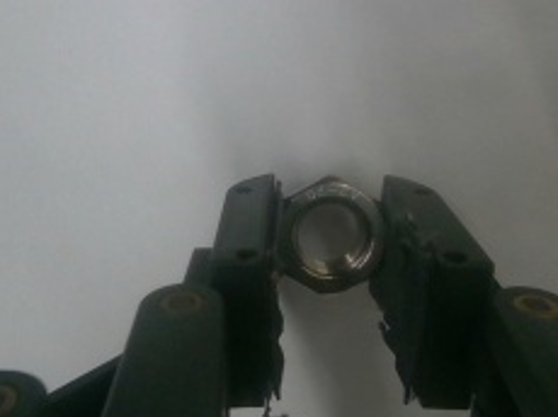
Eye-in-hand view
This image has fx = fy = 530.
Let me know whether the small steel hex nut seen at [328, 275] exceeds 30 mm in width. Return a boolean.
false

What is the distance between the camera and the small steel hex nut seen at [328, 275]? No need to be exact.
88 mm

